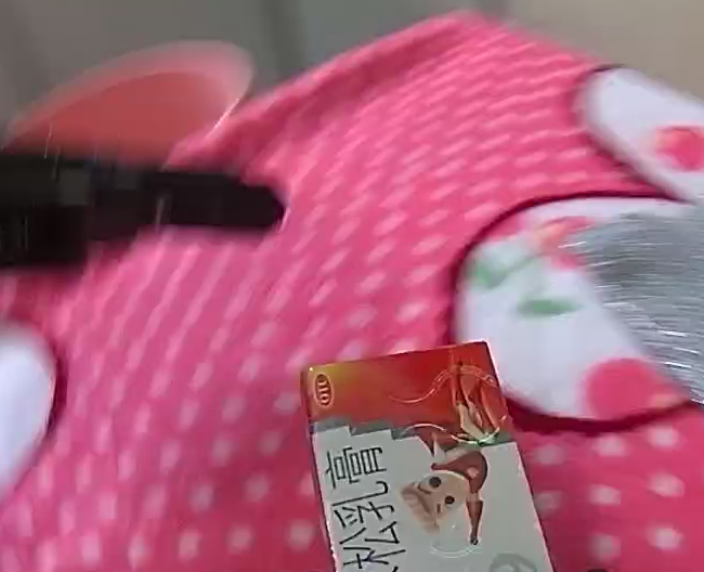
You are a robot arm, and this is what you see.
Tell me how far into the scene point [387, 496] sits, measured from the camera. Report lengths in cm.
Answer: ~12.2 centimeters.
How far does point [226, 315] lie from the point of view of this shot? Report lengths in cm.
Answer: ~25.4 centimeters.
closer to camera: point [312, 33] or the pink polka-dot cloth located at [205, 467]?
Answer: The pink polka-dot cloth located at [205, 467].
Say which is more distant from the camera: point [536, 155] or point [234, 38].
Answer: Point [234, 38].
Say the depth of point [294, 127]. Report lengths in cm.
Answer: ~32.9 centimeters.
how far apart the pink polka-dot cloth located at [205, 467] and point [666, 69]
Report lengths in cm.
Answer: ~53.7 centimeters.
